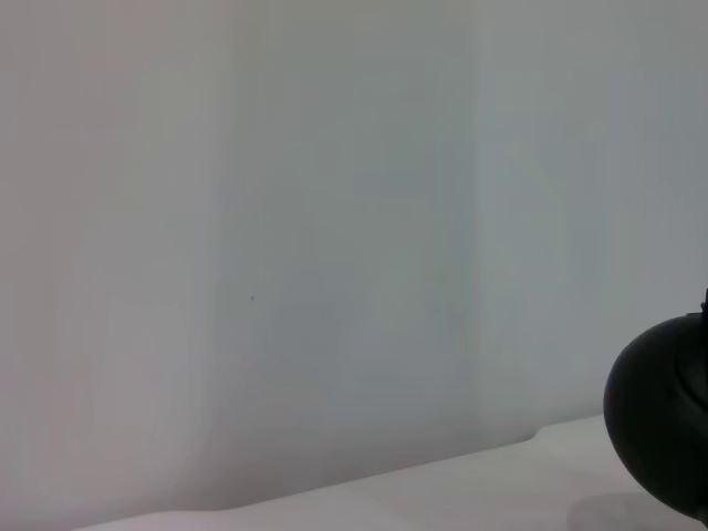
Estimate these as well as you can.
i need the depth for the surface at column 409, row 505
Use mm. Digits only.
509

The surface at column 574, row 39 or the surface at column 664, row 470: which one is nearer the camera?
surface at column 664, row 470

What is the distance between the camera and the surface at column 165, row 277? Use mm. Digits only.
499

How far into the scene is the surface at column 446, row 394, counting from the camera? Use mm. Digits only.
638

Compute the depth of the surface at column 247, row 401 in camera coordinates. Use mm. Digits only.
537

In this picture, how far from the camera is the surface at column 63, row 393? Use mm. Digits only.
471

